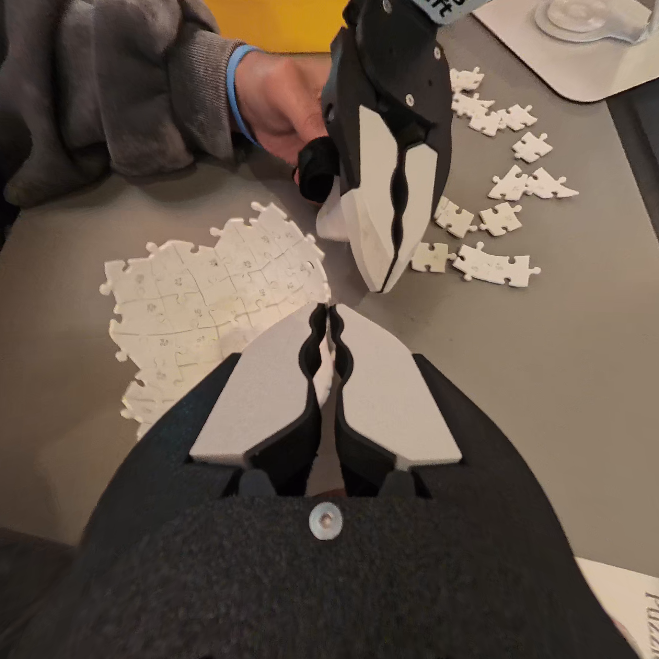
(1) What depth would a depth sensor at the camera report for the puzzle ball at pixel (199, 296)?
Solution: ~7.1 in
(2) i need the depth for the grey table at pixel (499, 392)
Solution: ~7.8 in
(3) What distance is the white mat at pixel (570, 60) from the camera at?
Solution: ~11.6 in
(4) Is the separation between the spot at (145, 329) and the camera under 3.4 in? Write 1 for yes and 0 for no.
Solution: 0
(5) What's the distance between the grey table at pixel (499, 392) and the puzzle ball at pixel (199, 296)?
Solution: ~8.5 in
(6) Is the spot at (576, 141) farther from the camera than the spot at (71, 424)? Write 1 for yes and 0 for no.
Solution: 1
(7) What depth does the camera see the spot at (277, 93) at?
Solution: ~7.2 in
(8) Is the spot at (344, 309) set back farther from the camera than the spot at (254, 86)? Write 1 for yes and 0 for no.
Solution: 0
